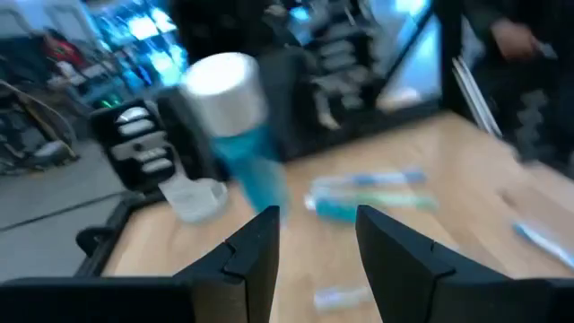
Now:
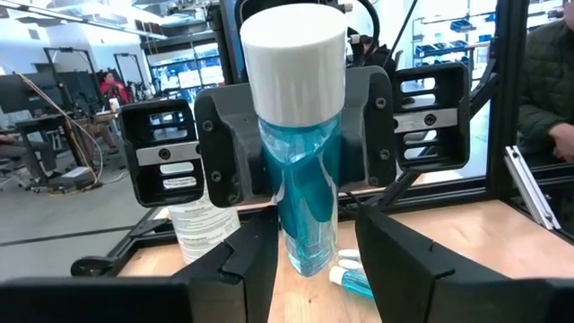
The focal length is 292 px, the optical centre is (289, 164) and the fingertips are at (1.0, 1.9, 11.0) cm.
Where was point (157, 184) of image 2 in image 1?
[138, 171]
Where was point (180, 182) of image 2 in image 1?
[157, 164]
